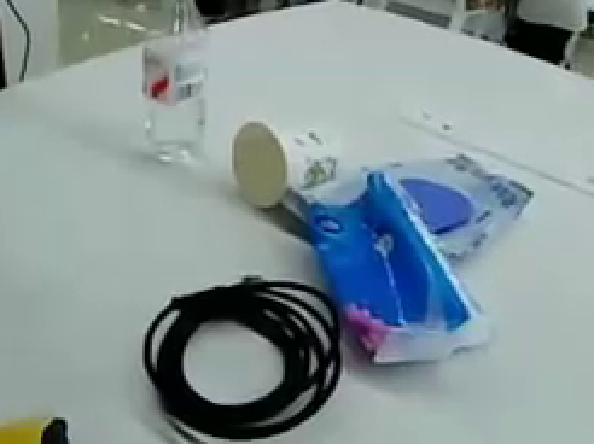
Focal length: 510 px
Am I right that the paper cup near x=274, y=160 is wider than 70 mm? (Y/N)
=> N
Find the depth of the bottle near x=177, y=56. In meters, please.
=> About 0.415 m
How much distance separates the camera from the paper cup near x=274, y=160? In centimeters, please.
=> About 40.4 cm
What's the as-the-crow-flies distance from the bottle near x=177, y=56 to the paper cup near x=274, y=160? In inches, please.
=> About 5.2 in
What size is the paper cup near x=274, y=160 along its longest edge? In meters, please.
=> About 0.092 m
